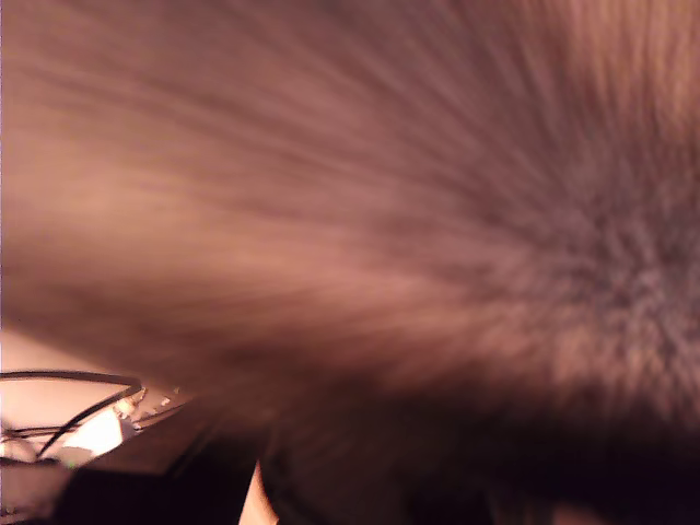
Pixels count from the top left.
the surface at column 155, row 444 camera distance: 0.085 metres.
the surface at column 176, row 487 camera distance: 0.078 metres.
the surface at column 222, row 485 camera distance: 0.096 metres.
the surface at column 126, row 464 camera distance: 0.075 metres.
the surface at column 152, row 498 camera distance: 0.071 metres.
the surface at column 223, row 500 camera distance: 0.098 metres.
